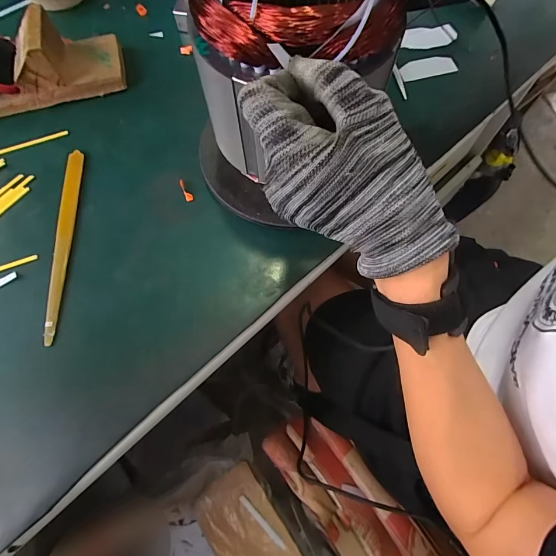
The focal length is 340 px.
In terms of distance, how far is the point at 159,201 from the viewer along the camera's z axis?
0.364m

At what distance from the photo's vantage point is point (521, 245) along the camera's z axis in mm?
1141

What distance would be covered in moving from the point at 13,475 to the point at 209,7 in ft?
1.216

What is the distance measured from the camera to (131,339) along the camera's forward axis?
0.305 meters

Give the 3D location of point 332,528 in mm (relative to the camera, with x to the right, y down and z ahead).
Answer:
(69, 322, 434)

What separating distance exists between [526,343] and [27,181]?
484 millimetres

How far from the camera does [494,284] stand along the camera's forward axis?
1.418 feet

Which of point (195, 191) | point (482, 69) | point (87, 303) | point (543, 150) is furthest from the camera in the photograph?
point (543, 150)

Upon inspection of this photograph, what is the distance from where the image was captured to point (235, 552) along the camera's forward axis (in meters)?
0.601

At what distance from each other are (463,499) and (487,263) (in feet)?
1.120

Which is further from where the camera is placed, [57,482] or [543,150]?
[543,150]

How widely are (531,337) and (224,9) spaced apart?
281mm

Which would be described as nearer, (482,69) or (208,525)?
(482,69)

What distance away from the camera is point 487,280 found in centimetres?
43.9

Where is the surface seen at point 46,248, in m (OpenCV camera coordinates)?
(-0.233, -0.030, 0.339)

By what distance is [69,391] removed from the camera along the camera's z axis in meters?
0.289

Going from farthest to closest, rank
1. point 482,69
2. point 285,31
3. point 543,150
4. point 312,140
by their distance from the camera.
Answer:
point 543,150 > point 482,69 > point 285,31 > point 312,140

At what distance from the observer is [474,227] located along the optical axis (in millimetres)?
1223

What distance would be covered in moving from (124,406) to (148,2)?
531mm

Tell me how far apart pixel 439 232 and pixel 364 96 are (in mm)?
79

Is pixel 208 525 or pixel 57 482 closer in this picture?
pixel 57 482

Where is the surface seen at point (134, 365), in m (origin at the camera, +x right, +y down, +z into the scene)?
(-0.126, 0.076, 0.295)

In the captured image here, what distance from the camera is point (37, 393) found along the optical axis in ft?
0.950
